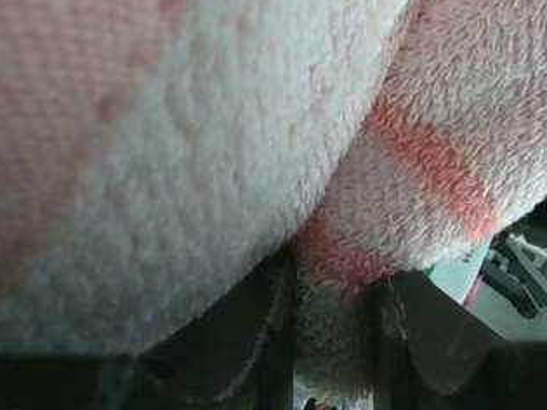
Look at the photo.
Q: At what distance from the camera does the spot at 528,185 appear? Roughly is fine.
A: 12 centimeters.
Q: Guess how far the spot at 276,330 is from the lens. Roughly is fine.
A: 9 centimeters.
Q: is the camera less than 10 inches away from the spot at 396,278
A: Yes.
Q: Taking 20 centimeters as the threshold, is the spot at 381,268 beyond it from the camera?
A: No.
